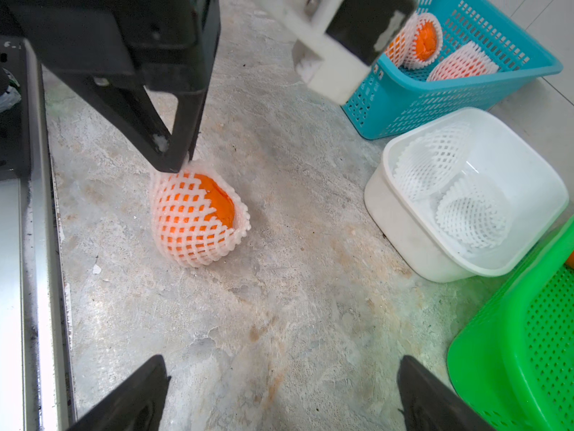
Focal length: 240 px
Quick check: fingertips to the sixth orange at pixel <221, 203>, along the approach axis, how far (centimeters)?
11.9 centimeters.

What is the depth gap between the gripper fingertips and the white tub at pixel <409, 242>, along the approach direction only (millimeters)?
165 millimeters.

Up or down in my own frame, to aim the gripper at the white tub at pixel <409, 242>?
Down.

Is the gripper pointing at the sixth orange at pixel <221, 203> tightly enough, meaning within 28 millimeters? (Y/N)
N.

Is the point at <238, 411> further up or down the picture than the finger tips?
Down.

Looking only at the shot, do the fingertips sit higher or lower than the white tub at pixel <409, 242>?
Lower.

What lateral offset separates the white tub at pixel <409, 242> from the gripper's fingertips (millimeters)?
Right by 140 millimeters.

